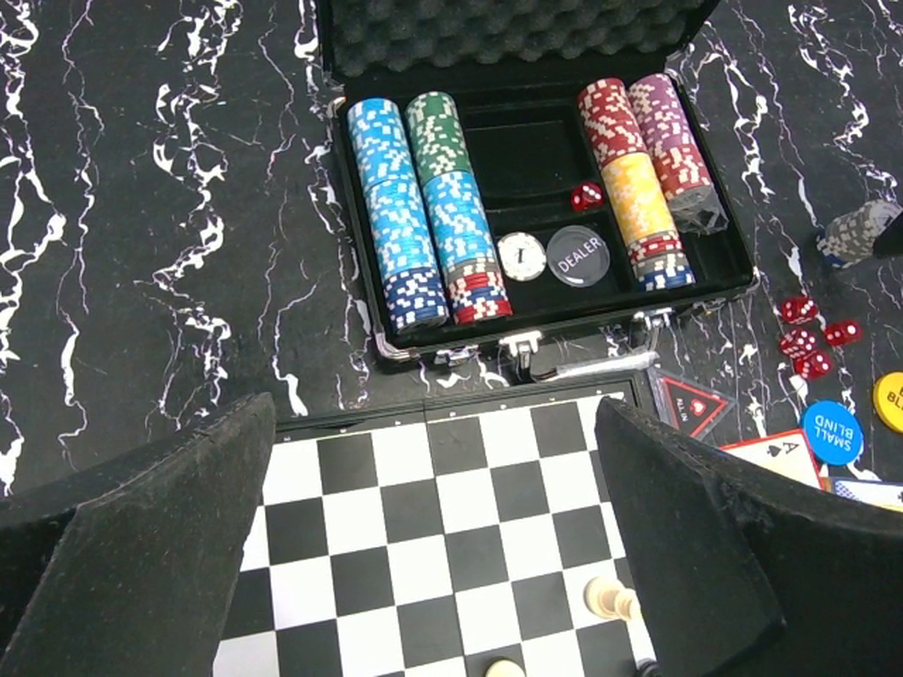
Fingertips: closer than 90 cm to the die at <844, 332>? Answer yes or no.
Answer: yes
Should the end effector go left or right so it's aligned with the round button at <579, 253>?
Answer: Right, that's it.
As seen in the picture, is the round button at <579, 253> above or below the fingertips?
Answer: In the picture, the round button at <579, 253> is above the fingertips.
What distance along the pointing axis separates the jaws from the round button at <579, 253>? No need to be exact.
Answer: The round button at <579, 253> is 25 cm ahead.
